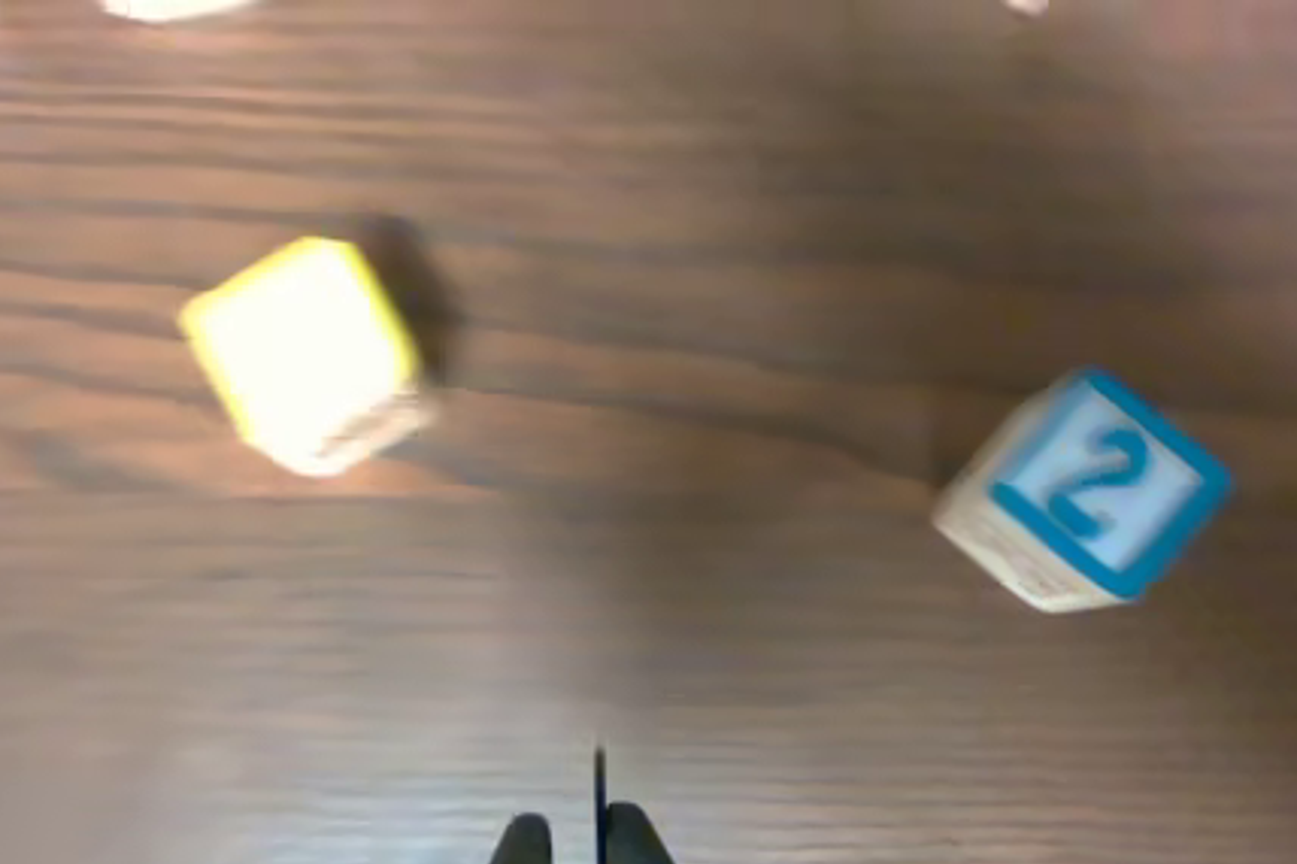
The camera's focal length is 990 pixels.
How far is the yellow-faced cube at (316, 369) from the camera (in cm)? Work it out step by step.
Actual span ≈ 4.1 cm
Edge pixels: (258, 265), (365, 455)
Apparent span = √((365 - 258)² + (455 - 265)²) = 218 px
Depth = focal length · actual span / apparent span = 990 · 4.1 / 218 = 18.6 cm
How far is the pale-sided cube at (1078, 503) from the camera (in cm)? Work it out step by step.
Actual span ≈ 3.9 cm
Edge pixels: (1007, 588), (1154, 414)
Apparent span = √((1154 - 1007)² + (588 - 414)²) = 228 px
Depth = focal length · actual span / apparent span = 990 · 3.9 / 228 = 16.9 cm
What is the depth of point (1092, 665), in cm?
19.0
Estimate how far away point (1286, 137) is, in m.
0.203
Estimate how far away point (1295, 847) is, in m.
0.184
